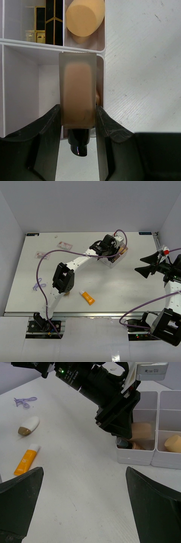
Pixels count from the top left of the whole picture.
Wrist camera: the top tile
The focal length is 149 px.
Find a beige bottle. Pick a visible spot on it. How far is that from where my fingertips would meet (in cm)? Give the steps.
Where the fingertips would meet: pixel (78, 108), depth ≈ 14.9 cm
Beige bottle: pixel (77, 91), depth ≈ 13.1 cm
Forward = object depth - fingertip depth = 13.1 - 14.9 = -1.8 cm
Right of the fingertips ≈ 0.0 cm
Down from the fingertips ≈ -1.8 cm
Distance = sqrt(forward^2 + right^2 + down^2) = sqrt((-1.8)^2 + 0.0^2 + (-1.8)^2) = 2.5 cm
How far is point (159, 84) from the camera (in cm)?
25.0
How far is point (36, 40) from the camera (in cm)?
21.7
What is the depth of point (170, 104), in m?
0.25
